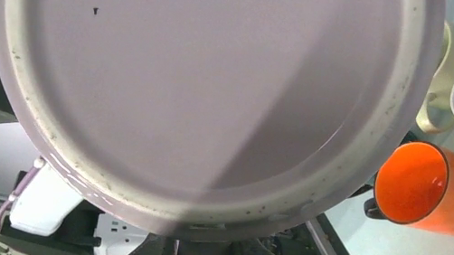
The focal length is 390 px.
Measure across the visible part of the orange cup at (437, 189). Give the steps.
Physical span ≈ 7.9 cm
Endpoints: (428, 229), (447, 150)
Apparent span = √((447 − 428)² + (229 − 150)²) = 81 px
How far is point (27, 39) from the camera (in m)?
0.083
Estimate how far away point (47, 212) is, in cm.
44.3
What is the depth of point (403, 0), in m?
0.078
